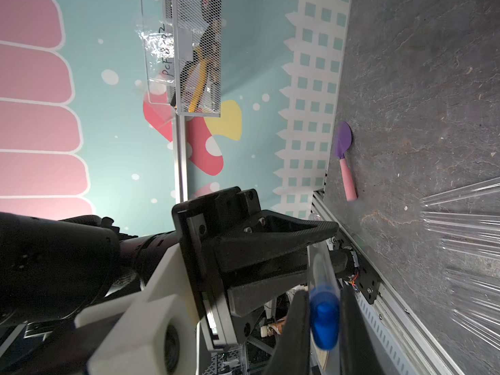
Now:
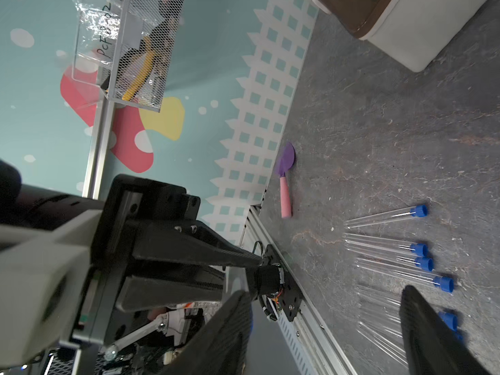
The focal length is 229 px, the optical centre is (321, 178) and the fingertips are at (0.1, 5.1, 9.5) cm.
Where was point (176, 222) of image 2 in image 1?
[244, 223]
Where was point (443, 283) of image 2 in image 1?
out of view
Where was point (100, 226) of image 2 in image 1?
[185, 256]
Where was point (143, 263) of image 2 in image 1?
[234, 272]
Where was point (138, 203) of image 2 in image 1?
[203, 223]
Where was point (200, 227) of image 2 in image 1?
[268, 216]
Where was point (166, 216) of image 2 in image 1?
[233, 221]
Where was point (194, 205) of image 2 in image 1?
[252, 198]
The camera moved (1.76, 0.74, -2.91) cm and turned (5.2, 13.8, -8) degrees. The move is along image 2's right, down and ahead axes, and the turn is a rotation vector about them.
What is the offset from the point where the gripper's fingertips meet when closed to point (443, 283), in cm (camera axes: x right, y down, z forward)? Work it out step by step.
Match in image 1: out of view, so can't triangulate
Depth ≈ 27.6 cm
Right of the camera ≈ 14.7 cm
Down from the camera ≈ 11.8 cm
Offset = (right, down, depth) - fingertips = (14.7, 11.8, 27.6) - (0.1, 5.1, 9.5) = (14.6, 6.7, 18.1) cm
Between the fingers? no
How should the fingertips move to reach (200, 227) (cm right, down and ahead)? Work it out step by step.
Match in image 1: (268, 216)
Lens distortion: small
Corrected for the turn = (268, 216) rotated by (-5.2, -13.8, 8) degrees = (196, 230)
Disparity in x = 196 - 200 = -4 px, too small to triangulate
Depth ≈ 19.3 cm
Right of the camera ≈ -10.2 cm
Down from the camera ≈ 3.9 cm
Offset = (right, down, depth) - fingertips = (-10.2, 3.9, 19.3) - (0.1, 5.1, 9.5) = (-10.3, -1.2, 9.8) cm
Between the fingers? no
